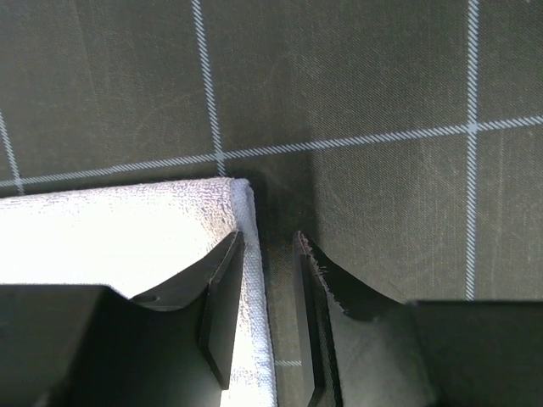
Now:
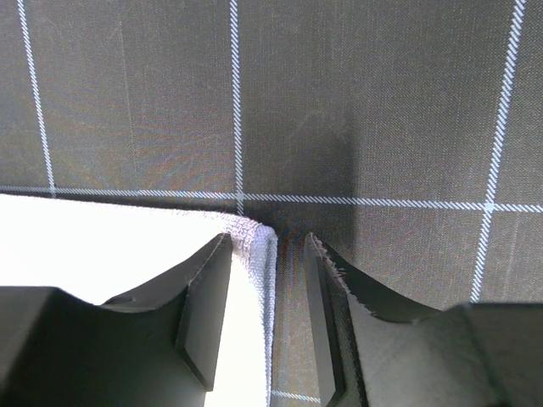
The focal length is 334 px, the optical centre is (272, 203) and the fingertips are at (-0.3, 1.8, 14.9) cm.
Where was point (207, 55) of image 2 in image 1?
[167, 10]
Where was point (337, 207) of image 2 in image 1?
[321, 152]
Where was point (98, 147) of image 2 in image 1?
[63, 126]
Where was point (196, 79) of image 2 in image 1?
[159, 38]
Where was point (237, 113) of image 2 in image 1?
[205, 68]
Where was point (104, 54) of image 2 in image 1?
[58, 25]
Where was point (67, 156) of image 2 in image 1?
[30, 142]
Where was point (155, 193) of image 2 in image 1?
[130, 167]
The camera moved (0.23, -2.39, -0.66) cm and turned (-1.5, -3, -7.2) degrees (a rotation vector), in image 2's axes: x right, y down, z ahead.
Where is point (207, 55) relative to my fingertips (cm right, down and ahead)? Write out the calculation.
In image 1: (167, 10)
Lens distortion: small
Without the rotation = (167, 10) rotated by (1.5, 3, 7.2) degrees = (210, -10)
Disparity in y = -10 − 55 = -65 px
Pixels from centre = -10 − 203 = -213 px
Depth = (focal length × move down − pixels from centre × move ahead) / disparity = (334 × (-2.39) − (-213) × (-0.66)) / (-65) = (-798.26 − 140.58) / (-65) = -938.84 / (-65) = 14.4 cm
Right of the camera = (x − centre x) × depth / focal length = (207 − 272) × 14.4 / 334 = -2.8 cm
Down from the camera = (y − centre y) × depth / focal length = (55 − 203) × 14.4 / 334 = -6.4 cm
From the fingertips = (right, down, depth) − fingertips = (-2.8, -6.4, 14.4) − (-0.3, 1.8, 14.9) = (-2.5, -8.2, -0.5) cm
Would closing now pinch that exact spot? no
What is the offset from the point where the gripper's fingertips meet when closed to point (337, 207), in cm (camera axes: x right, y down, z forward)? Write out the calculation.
In image 1: (321, 152)
Lens distortion: small
Without the rotation = (321, 152) rotated by (1.5, 3, 7.2) degrees = (346, 150)
Disparity in y = 150 − 207 = -57 px
Pixels from centre = 150 − 203 = -53 px
Depth = (focal length × move down − pixels from centre × move ahead) / disparity = (334 × (-2.39) − (-53) × (-0.66)) / (-57) = (-798.26 − 34.98) / (-57) = -833.24 / (-57) = 14.6 cm
Right of the camera = (x − centre x) × depth / focal length = (337 − 272) × 14.6 / 334 = 2.8 cm
Down from the camera = (y − centre y) × depth / focal length = (207 − 203) × 14.6 / 334 = 0.2 cm
From the fingertips = (right, down, depth) − fingertips = (2.8, 0.2, 14.6) − (-0.3, 1.8, 14.9) = (3.1, -1.6, -0.3) cm
Would closing now pinch that exact spot? maybe
